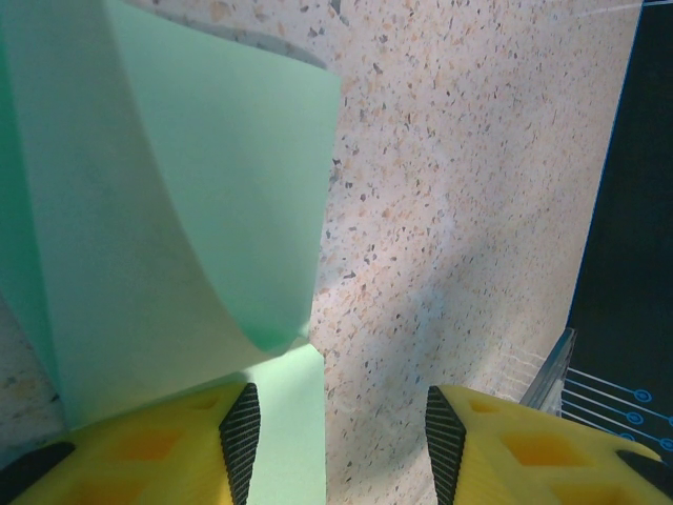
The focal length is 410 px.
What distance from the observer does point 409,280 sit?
148 millimetres

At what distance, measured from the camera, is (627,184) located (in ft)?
1.445

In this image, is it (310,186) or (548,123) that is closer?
(310,186)

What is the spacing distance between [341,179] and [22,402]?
0.255 feet

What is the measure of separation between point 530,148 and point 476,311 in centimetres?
9.0

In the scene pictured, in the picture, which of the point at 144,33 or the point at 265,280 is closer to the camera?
the point at 144,33

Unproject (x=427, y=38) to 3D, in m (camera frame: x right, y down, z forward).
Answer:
(0.027, -0.062, 0.119)

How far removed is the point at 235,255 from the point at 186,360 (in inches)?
0.90

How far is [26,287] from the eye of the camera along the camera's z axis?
0.059 meters

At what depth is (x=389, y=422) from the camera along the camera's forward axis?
0.543 ft

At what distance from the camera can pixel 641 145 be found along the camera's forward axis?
1.383ft

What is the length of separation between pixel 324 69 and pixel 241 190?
0.035 meters

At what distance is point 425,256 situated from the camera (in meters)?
0.153

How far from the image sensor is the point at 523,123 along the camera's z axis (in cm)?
19.7

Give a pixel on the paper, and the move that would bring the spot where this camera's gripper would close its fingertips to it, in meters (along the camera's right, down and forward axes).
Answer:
[190, 210], offset (-0.028, -0.042, -0.019)

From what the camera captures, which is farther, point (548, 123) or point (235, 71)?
point (548, 123)

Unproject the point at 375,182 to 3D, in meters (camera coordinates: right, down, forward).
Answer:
(0.011, -0.020, 0.118)

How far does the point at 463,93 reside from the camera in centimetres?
14.3
